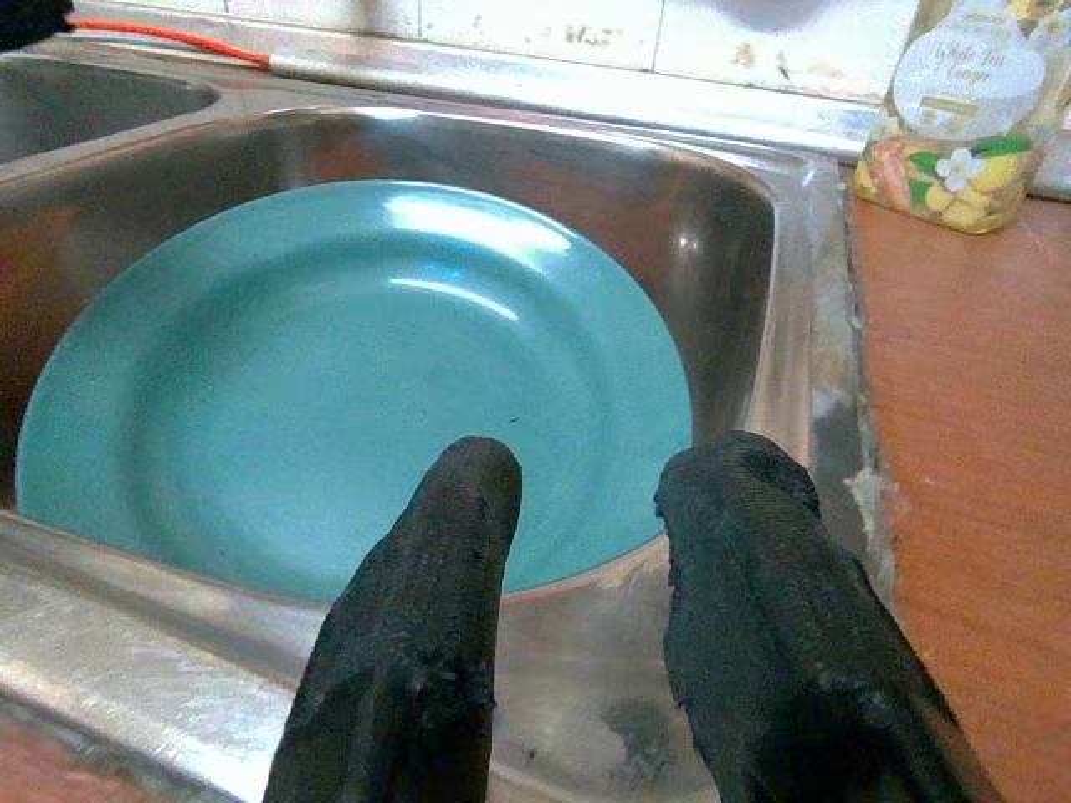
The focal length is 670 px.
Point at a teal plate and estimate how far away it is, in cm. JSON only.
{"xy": [240, 417], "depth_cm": 24.6}
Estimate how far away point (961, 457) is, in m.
0.18
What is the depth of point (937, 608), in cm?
14.1
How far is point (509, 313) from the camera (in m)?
0.29
